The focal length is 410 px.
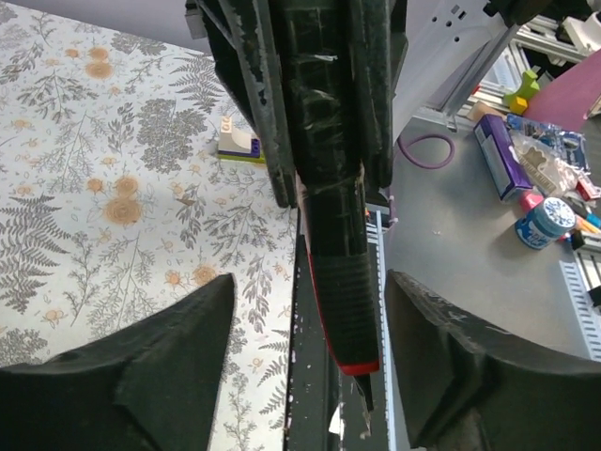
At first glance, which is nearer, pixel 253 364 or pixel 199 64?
pixel 253 364

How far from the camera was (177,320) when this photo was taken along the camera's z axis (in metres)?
0.09

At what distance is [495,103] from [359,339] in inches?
37.96

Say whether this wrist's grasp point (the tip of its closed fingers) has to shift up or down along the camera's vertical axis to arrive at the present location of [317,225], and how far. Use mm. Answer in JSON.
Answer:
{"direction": "up", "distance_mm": 20}

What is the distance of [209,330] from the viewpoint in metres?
0.11

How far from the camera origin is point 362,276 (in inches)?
4.42

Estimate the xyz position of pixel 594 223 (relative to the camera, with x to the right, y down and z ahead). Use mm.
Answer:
(553, -4, 732)

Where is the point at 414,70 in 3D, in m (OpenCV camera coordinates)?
(0.128, -0.172, 0.447)

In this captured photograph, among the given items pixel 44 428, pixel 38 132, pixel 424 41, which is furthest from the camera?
pixel 38 132

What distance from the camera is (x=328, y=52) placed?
0.305 ft

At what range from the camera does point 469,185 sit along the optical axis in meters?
0.74

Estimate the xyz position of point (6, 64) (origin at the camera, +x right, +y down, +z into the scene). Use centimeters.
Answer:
(-44.8, -24.5, 62.6)

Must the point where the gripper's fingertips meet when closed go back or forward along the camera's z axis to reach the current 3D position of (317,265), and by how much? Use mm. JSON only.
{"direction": "back", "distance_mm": 36}

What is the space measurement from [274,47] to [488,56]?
2.495 ft

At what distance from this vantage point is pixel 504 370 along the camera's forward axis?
0.185 feet

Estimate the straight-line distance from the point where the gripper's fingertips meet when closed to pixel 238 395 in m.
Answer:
0.36

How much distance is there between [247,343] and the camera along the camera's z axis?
1.598ft

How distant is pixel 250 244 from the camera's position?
561 millimetres

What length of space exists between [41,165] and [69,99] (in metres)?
0.13

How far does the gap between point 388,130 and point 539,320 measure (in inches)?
25.65

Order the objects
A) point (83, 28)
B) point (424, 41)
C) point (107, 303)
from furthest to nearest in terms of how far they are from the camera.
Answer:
point (83, 28) → point (107, 303) → point (424, 41)

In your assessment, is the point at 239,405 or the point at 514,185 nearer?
the point at 239,405

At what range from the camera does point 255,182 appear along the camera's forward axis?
622mm

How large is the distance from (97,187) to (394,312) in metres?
0.53

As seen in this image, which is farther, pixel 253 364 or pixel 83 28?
pixel 83 28

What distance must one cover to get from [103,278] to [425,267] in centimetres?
44.4

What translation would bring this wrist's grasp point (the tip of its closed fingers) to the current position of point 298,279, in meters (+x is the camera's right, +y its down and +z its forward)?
(-0.006, 0.053, 0.400)
